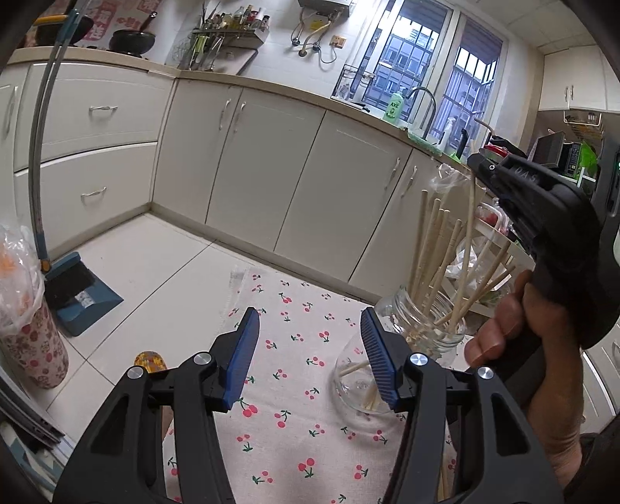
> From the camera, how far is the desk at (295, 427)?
156 millimeters
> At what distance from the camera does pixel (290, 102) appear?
814 millimeters
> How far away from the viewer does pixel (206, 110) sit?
860 millimeters
